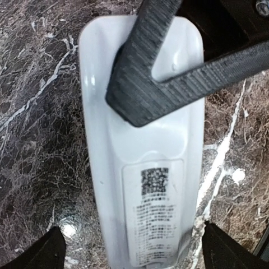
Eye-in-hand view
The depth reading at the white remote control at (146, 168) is 0.07m.
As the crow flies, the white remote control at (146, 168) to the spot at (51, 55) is 0.22m.
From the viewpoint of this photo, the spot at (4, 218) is 0.18m away.
